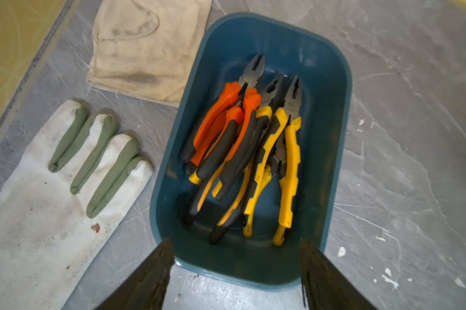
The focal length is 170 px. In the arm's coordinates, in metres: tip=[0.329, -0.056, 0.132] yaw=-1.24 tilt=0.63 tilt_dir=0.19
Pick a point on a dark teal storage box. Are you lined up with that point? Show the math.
Dark teal storage box: pixel (243, 261)
Where the gripper would land, going straight down: (225, 212)
Gap right in the image ≈ 0.019 m
Gap up in the image ≈ -0.043 m
Image right, in the arm's axes = (cos(yaw), sin(yaw)) = (cos(-1.24), sin(-1.24)) = (0.325, -0.946)
Image up, in the arm's axes = (-sin(yaw), cos(yaw)) = (0.946, 0.325)
Move = gap right · image right + gap up · image up = 0.019 · (0.325, -0.946) + (-0.043) · (0.946, 0.325) = (-0.035, -0.032) m
New position = tip + move = (0.329, -0.056) + (-0.035, -0.032) = (0.294, -0.088) m
Distance to move = √((-0.035)² + (-0.032)²) = 0.047 m
Lined up (within 0.02 m)? 0.047 ≥ 0.02, so no
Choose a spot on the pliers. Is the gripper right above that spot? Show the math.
Pliers: pixel (236, 98)
Where the gripper would land, going straight down: (225, 212)
Gap right in the image ≈ 0.012 m
Gap up in the image ≈ 0.123 m
Image right, in the arm's axes = (cos(yaw), sin(yaw)) = (cos(-1.24), sin(-1.24)) = (0.325, -0.946)
Image up, in the arm's axes = (-sin(yaw), cos(yaw)) = (0.946, 0.325)
Move = gap right · image right + gap up · image up = 0.012 · (0.325, -0.946) + 0.123 · (0.946, 0.325) = (0.120, 0.029) m
New position = tip + move = (0.329, -0.056) + (0.120, 0.029) = (0.449, -0.027) m
Distance to move = √(0.120² + 0.029²) = 0.123 m
Lined up (within 0.02 m)? 0.123 ≥ 0.02, so no
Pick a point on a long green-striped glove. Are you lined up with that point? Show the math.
Long green-striped glove: pixel (74, 185)
Where the gripper would land, going straight down: (225, 212)
Gap right in the image ≈ -0.175 m
Gap up in the image ≈ 0.028 m
Image right, in the arm's axes = (cos(yaw), sin(yaw)) = (cos(-1.24), sin(-1.24)) = (0.325, -0.946)
Image up, in the arm's axes = (-sin(yaw), cos(yaw)) = (0.946, 0.325)
Move = gap right · image right + gap up · image up = -0.175 · (0.325, -0.946) + 0.028 · (0.946, 0.325) = (-0.030, 0.175) m
New position = tip + move = (0.329, -0.056) + (-0.030, 0.175) = (0.299, 0.119) m
Distance to move = √((-0.030)² + 0.175²) = 0.178 m
Lined up (within 0.02 m)? 0.178 ≥ 0.02, so no
